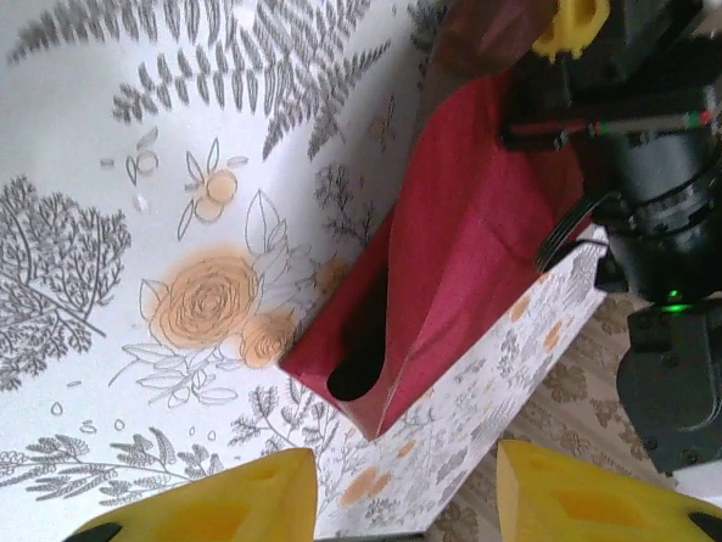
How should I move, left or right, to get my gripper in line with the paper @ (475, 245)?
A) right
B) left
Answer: A) right
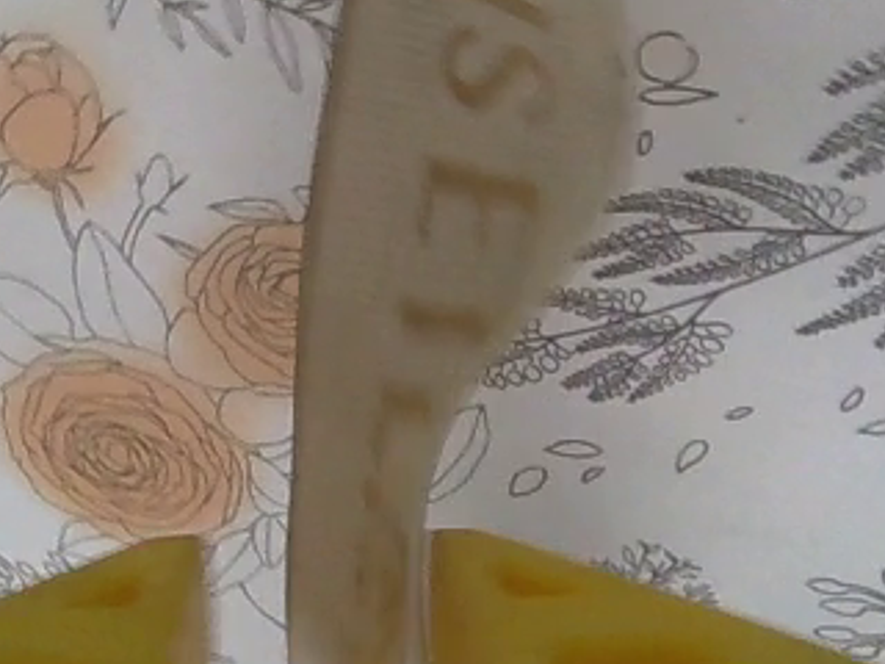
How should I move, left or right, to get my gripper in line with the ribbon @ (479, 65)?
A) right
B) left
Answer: A) right
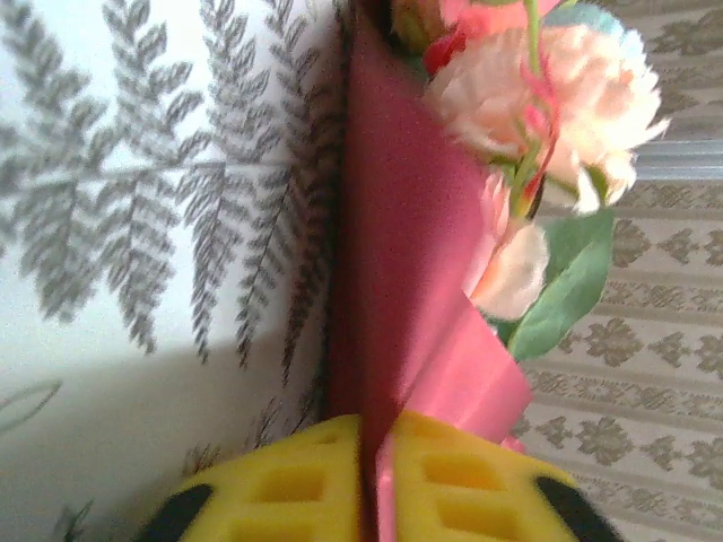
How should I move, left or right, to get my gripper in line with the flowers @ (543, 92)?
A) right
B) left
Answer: A) right
